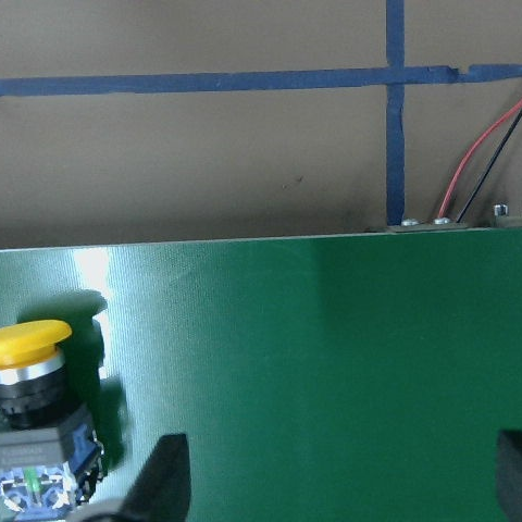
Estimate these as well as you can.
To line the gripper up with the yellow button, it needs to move 130 mm left.
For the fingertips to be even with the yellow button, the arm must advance 53 mm.
